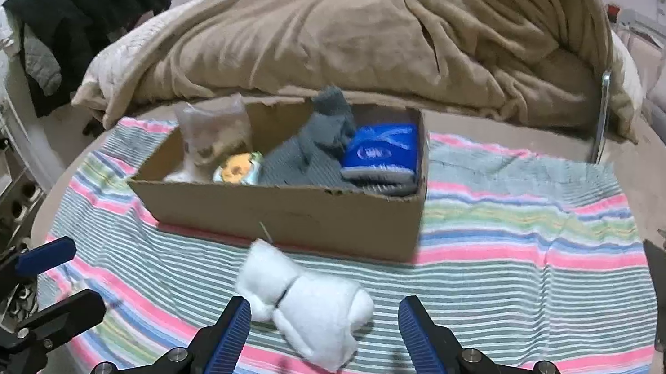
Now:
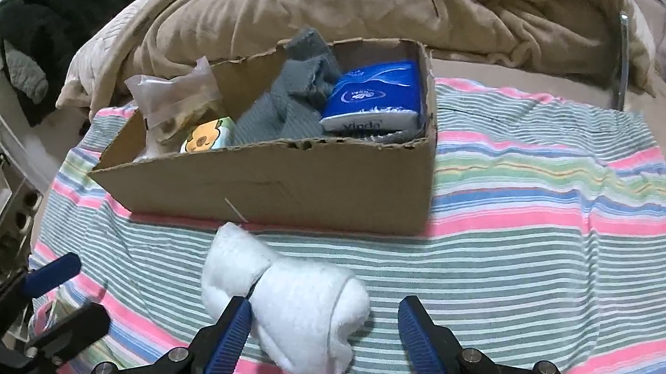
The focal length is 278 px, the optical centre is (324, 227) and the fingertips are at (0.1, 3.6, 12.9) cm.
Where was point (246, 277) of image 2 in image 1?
[279, 284]
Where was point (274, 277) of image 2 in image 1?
[303, 285]
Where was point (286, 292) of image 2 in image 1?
[312, 297]
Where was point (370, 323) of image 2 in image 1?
[371, 324]
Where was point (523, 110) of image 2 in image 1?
[502, 164]
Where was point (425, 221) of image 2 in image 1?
[412, 251]
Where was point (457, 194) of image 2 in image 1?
[438, 233]
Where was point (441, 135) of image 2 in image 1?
[430, 186]
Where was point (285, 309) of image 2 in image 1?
[311, 309]
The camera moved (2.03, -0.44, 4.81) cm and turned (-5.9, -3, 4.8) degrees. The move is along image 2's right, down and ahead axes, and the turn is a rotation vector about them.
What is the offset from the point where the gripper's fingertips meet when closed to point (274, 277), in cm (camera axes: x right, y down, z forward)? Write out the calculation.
In image 1: (303, 285)
Lens distortion: small
Corrected for the turn = (303, 285) rotated by (5.9, 3, -4.8) degrees = (321, 257)
Disparity in x = 321 − 274 = 47 px
Pixels from centre = 321 − 324 = -3 px
Depth = (focal length × move right − pixels from centre × move ahead) / disparity = (278 × 2.03 − (-3) × 4.81) / 47 = (564.34 − (-14.43)) / 47 = 578.77 / 47 = 12.3 cm
Right of the camera = (x − centre x) × depth / focal length = (274 − 324) × 12.3 / 278 = -2.2 cm
Down from the camera = (y − centre y) × depth / focal length = (277 − 227) × 12.3 / 278 = 2.2 cm
From the fingertips = (right, down, depth) − fingertips = (-2.2, 2.2, 12.3) − (0.1, 3.6, 12.9) = (-2.3, -1.4, -0.6) cm
Is that point where the fingertips would close? maybe
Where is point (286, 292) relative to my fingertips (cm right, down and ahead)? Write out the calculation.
In image 1: (312, 297)
Lens distortion: small
Corrected for the turn = (312, 297) rotated by (5.9, 3, -4.8) degrees = (331, 267)
Disparity in x = 331 − 286 = 45 px
Pixels from centre = 331 − 324 = 7 px
Depth = (focal length × move right − pixels from centre × move ahead) / disparity = (278 × 2.03 − 7 × 4.81) / 45 = (564.34 − 33.67) / 45 = 530.67 / 45 = 11.8 cm
Right of the camera = (x − centre x) × depth / focal length = (286 − 324) × 11.8 / 278 = -1.6 cm
Down from the camera = (y − centre y) × depth / focal length = (292 − 227) × 11.8 / 278 = 2.8 cm
From the fingertips = (right, down, depth) − fingertips = (-1.6, 2.8, 11.8) − (0.1, 3.6, 12.9) = (-1.7, -0.8, -1.1) cm
Is that point where the fingertips would close? maybe
